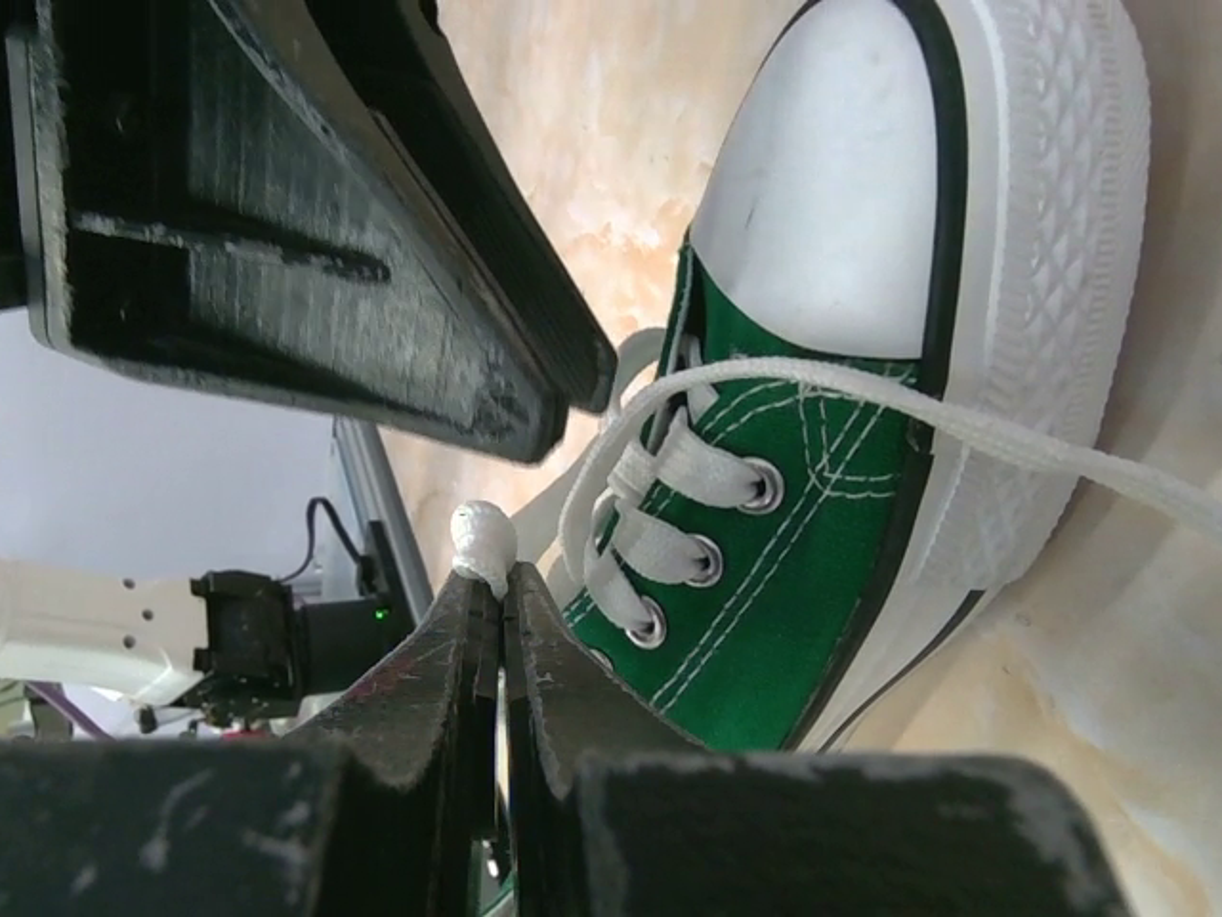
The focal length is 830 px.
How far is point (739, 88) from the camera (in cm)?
20.7
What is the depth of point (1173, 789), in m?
0.119
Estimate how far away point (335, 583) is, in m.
0.778
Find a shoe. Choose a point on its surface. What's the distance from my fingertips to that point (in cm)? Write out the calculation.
Where the fingertips would meet: at (499, 578), depth ~ 14.9 cm
Shoe: at (911, 253), depth ~ 11.2 cm
Ahead = object depth - fingertip depth = 11.2 - 14.9 = -3.7 cm
Right of the fingertips ~ 5.7 cm
Down from the fingertips ~ -4.9 cm
Straight-line distance = sqrt(ahead**2 + right**2 + down**2) = sqrt((-3.7)**2 + 5.7**2 + (-4.9)**2) = 8.4 cm
